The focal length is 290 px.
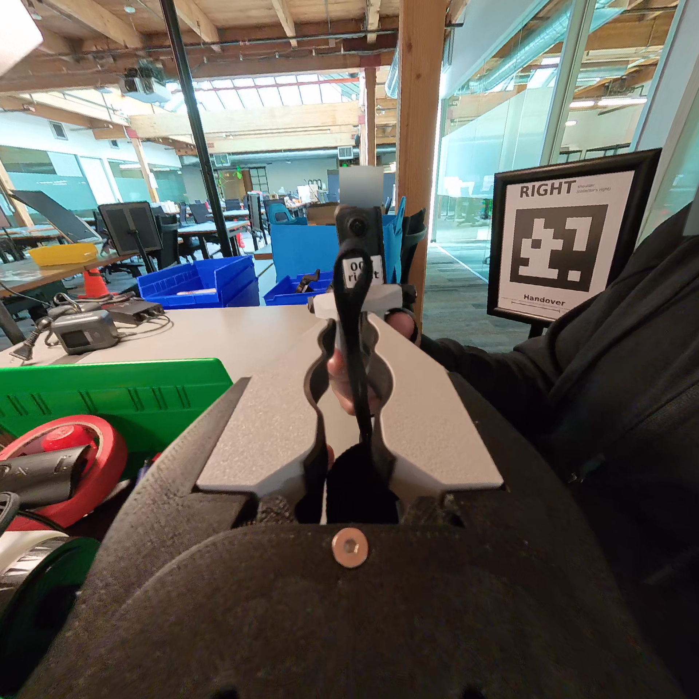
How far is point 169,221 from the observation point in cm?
233.1

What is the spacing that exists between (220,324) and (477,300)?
297.3cm

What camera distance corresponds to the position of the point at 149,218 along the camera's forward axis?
1807 millimetres

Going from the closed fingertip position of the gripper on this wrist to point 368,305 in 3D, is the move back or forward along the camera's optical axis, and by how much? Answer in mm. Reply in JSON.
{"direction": "forward", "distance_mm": 19}

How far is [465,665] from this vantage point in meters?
0.038

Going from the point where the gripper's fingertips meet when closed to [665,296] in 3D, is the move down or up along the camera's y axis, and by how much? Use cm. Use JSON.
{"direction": "up", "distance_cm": 2.6}

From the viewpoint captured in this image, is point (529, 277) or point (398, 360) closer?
point (398, 360)

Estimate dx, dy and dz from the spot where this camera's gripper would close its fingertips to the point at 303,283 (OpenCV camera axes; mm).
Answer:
(-122, -155, 615)

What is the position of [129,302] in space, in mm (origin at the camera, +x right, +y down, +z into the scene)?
(-508, -109, 676)

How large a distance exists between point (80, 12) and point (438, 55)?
16.092 ft

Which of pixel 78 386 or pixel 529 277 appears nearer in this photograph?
pixel 78 386

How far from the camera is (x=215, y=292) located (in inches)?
29.24

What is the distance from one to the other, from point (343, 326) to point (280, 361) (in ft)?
0.196

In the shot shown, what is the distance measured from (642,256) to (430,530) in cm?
40.2

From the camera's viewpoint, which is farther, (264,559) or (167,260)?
(167,260)

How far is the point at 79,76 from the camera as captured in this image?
14.103ft

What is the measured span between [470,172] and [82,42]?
573.8cm

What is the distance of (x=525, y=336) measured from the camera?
90.04 inches

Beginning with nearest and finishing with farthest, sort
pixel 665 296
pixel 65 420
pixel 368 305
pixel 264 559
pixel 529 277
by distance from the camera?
pixel 264 559 → pixel 368 305 → pixel 665 296 → pixel 65 420 → pixel 529 277

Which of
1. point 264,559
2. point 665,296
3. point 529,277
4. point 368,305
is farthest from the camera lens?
point 529,277

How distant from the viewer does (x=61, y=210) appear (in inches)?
89.66

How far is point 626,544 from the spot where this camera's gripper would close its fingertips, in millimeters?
237

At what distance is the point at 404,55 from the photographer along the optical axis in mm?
1309

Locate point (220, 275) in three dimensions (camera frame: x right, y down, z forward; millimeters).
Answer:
(-332, -189, 753)

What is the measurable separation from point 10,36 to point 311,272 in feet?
2.131

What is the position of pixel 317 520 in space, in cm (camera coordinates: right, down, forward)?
(-2.6, 13.7, 23.5)

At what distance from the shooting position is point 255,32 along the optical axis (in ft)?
13.995
